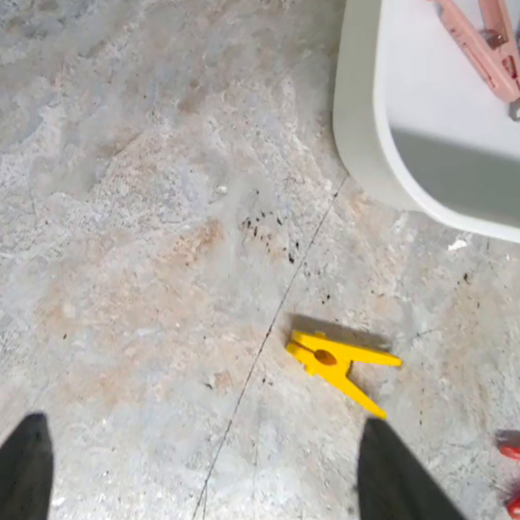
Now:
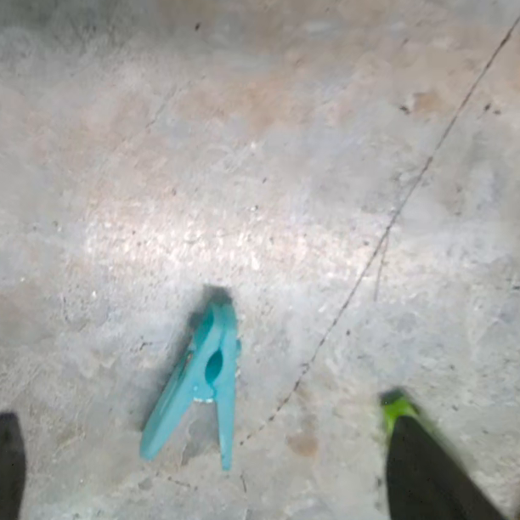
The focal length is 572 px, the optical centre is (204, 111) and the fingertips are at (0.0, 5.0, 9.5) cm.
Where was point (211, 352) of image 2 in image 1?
out of view
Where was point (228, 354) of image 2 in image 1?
out of view
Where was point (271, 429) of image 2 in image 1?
out of view
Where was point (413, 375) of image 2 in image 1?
out of view
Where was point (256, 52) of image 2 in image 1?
[105, 351]
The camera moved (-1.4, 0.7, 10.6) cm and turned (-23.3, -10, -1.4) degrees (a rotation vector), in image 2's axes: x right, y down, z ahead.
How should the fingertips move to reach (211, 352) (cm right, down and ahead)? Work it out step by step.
Same point in image 1: out of view, so can't triangulate
Estimated depth: about 18.3 cm
Right of the camera: about 0.2 cm
Down from the camera: about 7.2 cm
Offset = (right, down, depth) - fingertips = (0.2, 7.2, 18.3) - (0.0, 5.0, 9.5) = (0.2, 2.2, 8.8) cm
Between the fingers? no
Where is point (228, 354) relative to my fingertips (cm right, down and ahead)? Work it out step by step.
Same point in image 1: out of view, so can't triangulate
Estimated depth: about 18.5 cm
Right of the camera: about 0.8 cm
Down from the camera: about 7.3 cm
Offset = (right, down, depth) - fingertips = (0.8, 7.3, 18.5) - (0.0, 5.0, 9.5) = (0.8, 2.3, 9.0) cm
Between the fingers? no
